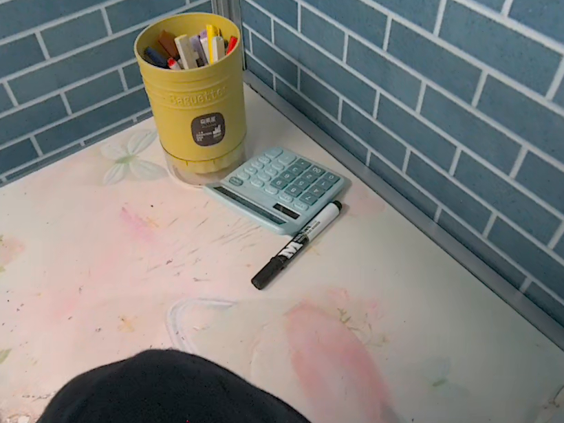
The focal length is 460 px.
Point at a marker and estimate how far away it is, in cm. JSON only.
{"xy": [331, 210], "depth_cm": 55.5}
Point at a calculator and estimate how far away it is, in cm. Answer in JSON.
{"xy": [276, 189], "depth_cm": 56.8}
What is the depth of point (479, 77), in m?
0.43
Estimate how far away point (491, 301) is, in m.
0.49
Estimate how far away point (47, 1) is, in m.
0.59
